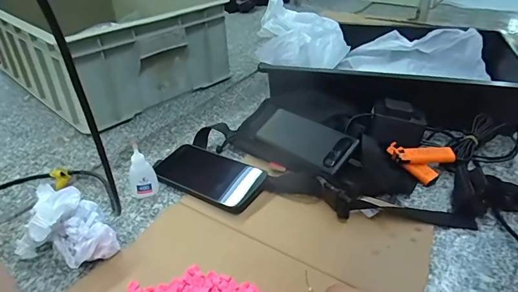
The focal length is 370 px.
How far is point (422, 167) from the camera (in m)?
0.504
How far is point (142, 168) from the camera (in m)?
0.480
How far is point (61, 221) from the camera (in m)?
0.363
